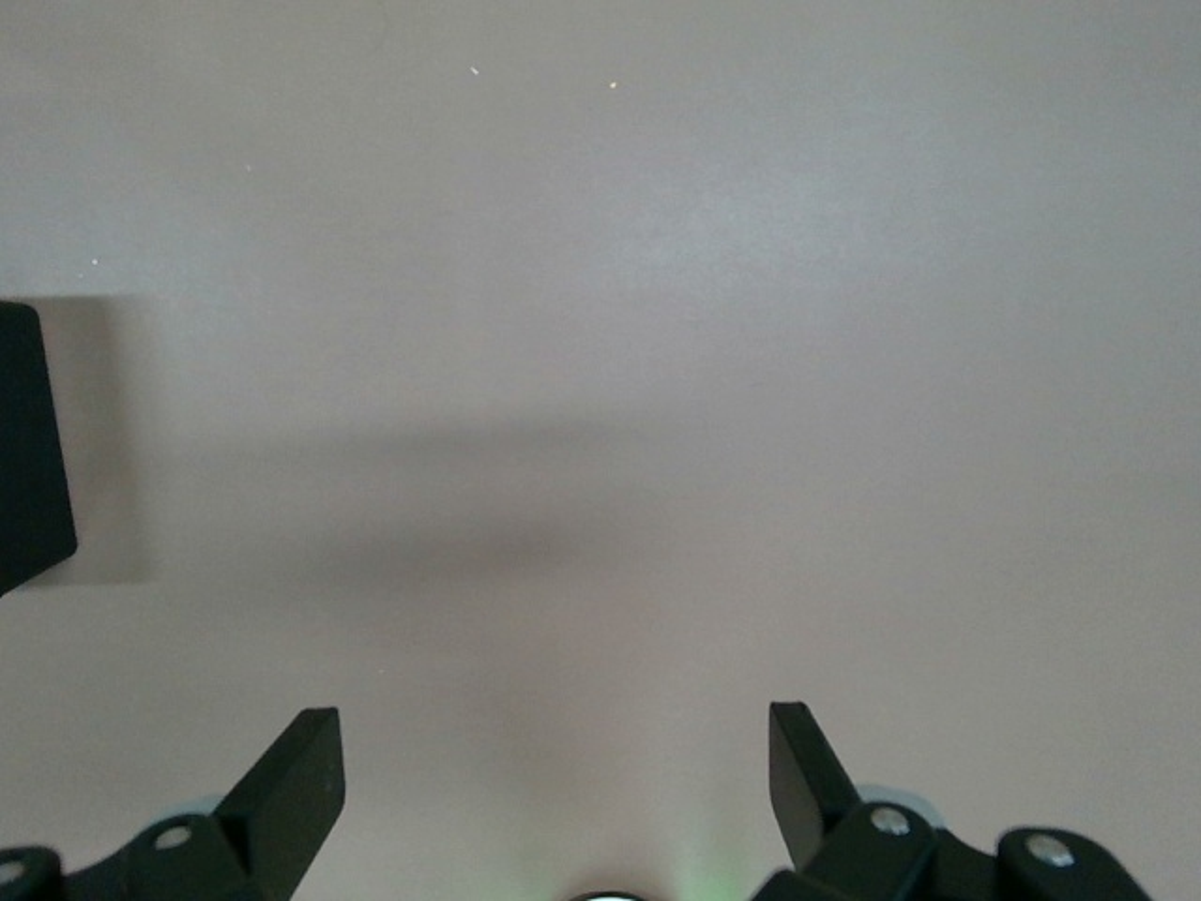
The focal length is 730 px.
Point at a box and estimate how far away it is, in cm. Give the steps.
Position in the image: (29, 453)
Opposite edges: (38, 314), (38, 575)
Size in pixels = 575 - 314 = 261 px
Actual size: about 21.9 cm
Depth = focal length * actual size / size in pixels = 730 * 21.9 / 261 = 61.3 cm
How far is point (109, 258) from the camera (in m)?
0.601
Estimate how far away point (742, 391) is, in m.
0.603
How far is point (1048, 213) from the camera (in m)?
0.565
